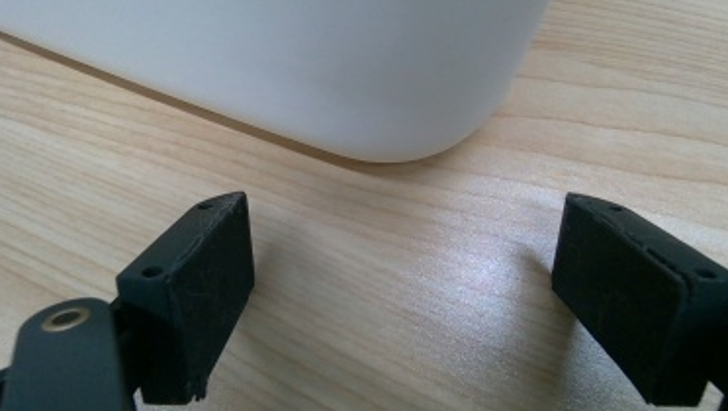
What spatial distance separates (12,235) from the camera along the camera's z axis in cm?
10.9

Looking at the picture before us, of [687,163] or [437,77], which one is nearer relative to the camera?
[437,77]

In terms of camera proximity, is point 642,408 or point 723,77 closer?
point 642,408

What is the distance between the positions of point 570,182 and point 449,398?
6.6 cm

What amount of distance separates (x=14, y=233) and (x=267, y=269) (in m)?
0.066

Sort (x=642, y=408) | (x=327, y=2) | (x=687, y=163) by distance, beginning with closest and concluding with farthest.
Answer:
(x=327, y=2), (x=642, y=408), (x=687, y=163)

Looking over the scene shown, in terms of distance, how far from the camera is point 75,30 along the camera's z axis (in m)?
0.108

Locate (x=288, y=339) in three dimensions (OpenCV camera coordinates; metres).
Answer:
(-0.017, 0.031, 0.097)

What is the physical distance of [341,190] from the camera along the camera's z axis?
0.377 feet

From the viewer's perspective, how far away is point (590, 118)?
0.417 feet

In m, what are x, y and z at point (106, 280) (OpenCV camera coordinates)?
(-0.062, 0.018, 0.103)

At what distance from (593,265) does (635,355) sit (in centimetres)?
1.7

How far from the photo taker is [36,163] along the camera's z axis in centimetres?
11.9

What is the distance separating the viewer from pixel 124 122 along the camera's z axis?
0.413 ft

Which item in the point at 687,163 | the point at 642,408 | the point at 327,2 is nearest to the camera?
the point at 327,2

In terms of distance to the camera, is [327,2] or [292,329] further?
[292,329]

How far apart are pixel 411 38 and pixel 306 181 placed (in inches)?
2.13

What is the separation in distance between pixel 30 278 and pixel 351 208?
0.080 metres

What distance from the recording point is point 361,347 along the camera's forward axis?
0.096 m

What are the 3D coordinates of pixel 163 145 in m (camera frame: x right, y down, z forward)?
(-0.057, -0.017, 0.122)

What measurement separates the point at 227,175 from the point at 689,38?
16.0 centimetres

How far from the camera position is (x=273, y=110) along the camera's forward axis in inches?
4.01

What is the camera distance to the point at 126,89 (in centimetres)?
13.2
